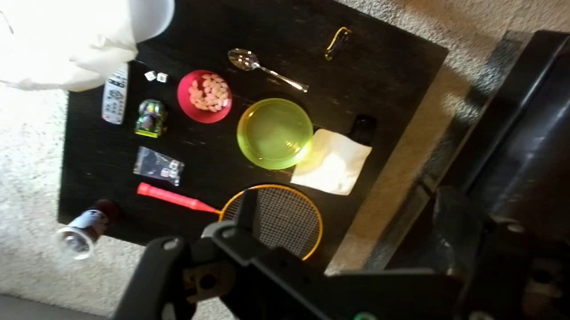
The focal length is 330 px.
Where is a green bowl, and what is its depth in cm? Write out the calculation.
Pixel: (275, 134)
Edges: (236, 134), (313, 134)
Size in pixels = 313 - 236 = 77 px
True size: about 19.2 cm
Depth = focal length * true size / size in pixels = 330 * 19.2 / 77 = 82.3 cm
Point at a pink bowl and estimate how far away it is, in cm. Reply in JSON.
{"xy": [185, 96], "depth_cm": 75.5}
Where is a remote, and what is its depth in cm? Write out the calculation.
Pixel: (114, 98)
Edges: (103, 91), (127, 94)
Size in pixels = sqrt((127 - 103)^2 + (94 - 91)^2) = 24 px
True size: about 5.4 cm
Depth = focal length * true size / size in pixels = 330 * 5.4 / 24 = 74.3 cm
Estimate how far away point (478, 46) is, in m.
1.12
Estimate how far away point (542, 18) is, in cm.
107.7
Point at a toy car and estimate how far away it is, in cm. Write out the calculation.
Pixel: (151, 118)
Edges: (147, 136), (155, 99)
Size in pixels = sqrt((155 - 147)^2 + (136 - 99)^2) = 38 px
True size: about 8.9 cm
Depth = focal length * true size / size in pixels = 330 * 8.9 / 38 = 77.3 cm
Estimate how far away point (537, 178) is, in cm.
86.5
